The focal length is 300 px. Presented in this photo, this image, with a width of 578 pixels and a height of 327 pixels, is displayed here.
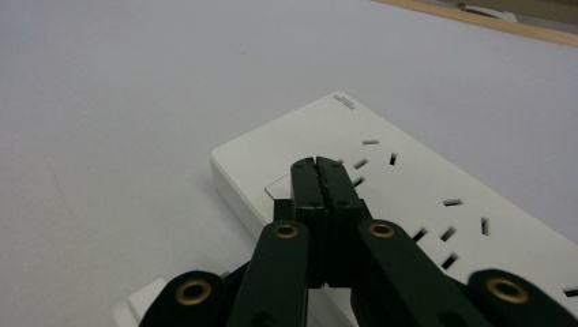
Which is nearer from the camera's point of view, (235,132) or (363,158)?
(363,158)

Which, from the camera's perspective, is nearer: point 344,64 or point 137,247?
point 137,247

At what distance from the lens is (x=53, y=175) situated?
15.5cm

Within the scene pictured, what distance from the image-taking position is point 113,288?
0.12 meters

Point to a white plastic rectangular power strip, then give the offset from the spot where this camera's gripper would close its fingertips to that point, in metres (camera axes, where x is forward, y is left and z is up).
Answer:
(411,179), offset (0.014, -0.043, 0.000)

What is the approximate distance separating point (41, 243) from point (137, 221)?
0.04 meters

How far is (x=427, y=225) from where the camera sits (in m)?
0.11

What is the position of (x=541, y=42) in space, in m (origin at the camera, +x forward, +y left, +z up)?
(0.269, -0.231, 0.110)

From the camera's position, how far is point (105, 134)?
177 mm

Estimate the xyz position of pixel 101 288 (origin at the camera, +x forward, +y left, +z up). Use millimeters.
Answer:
(116, 74, -50)

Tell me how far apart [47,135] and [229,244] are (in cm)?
13.7

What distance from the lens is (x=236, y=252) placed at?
0.419ft

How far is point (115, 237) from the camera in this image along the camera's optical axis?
0.13 meters

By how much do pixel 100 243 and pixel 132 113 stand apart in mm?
92

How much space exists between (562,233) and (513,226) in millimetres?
50

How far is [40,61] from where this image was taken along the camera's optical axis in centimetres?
23.3

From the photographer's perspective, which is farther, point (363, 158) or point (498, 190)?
point (498, 190)

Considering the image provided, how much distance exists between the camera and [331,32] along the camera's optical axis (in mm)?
276
